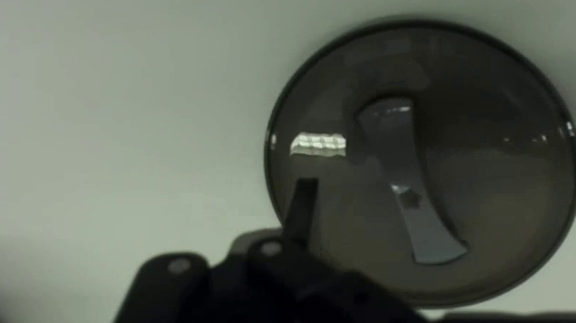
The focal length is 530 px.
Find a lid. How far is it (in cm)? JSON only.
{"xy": [421, 120], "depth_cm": 18.1}
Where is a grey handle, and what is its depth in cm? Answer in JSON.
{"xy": [386, 118], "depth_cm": 18.1}
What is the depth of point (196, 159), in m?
0.21
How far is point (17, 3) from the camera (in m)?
0.20
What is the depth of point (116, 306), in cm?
24.2
